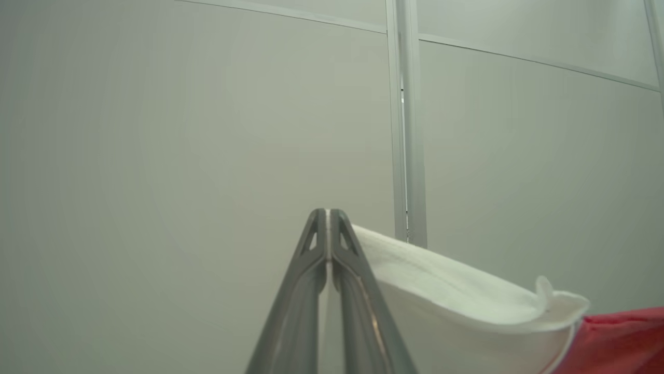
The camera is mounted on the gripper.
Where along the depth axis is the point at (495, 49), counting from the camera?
612mm
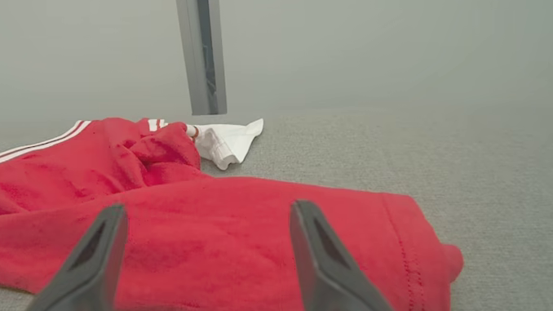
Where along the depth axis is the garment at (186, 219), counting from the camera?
232mm
